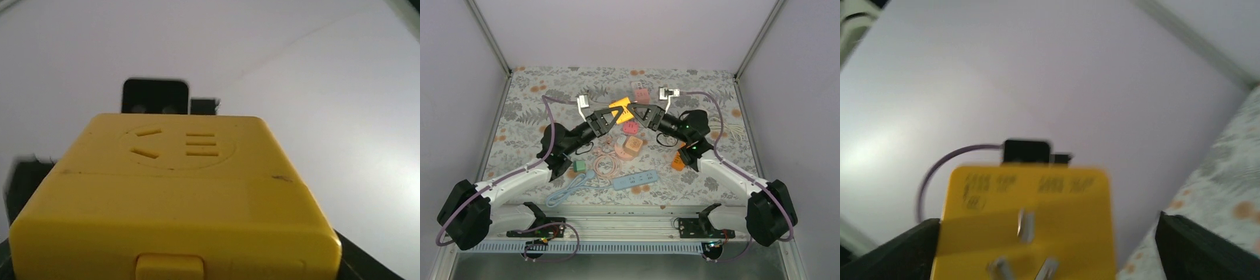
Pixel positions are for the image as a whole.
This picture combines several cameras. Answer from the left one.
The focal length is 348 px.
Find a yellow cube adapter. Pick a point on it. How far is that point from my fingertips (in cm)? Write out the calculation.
Where the fingertips would meet: at (168, 229), depth ≈ 9.5 cm
Yellow cube adapter: at (174, 193), depth ≈ 6.6 cm
Forward = object depth − fingertip depth = 6.6 − 9.5 = -2.9 cm
Right of the fingertips ≈ 0.0 cm
Down from the fingertips ≈ -1.7 cm
Straight-line distance = √(forward² + right² + down²) = √((-2.9)² + 0.0² + (-1.7)²) = 3.4 cm
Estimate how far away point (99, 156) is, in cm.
8.2
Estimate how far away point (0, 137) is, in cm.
72.3
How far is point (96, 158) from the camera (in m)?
0.081
